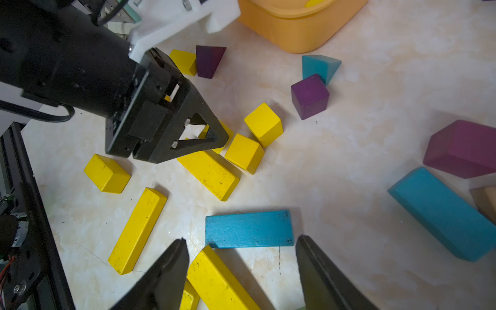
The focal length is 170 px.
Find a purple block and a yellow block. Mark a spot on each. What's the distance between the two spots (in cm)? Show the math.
Purple block: pixel (309, 91), depth ≈ 18.3 cm
Yellow block: pixel (135, 235), depth ≈ 21.0 cm
Gap in the image plane ≈ 25.3 cm
Depth gap = 21.0 − 18.3 = 2.7 cm
Distance = √(gap in the image plane² + depth gap²) = √(25.3² + 2.7²) = 25.4 cm
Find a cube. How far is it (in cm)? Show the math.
Position in the image: (262, 121)
Edges: (253, 111), (276, 138)
Size in pixels = √((276 − 253)² + (138 − 111)²) = 35 px
Physical size ≈ 3.9 cm
Distance from the camera = focal length × physical size / size in pixels = 170 × 3.9 / 35 = 18.9 cm
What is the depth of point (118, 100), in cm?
12.3
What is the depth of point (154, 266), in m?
0.073
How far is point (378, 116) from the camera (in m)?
0.182
